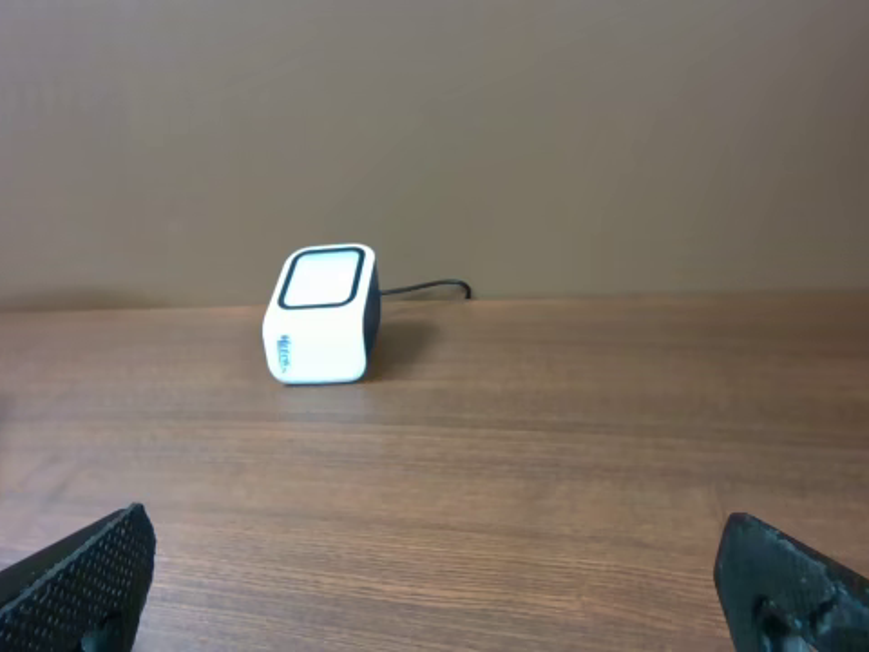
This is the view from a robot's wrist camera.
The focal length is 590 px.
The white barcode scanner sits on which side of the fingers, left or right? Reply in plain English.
Relative to the end effector, the white barcode scanner falls on the left.

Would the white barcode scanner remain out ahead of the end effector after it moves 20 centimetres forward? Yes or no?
Yes

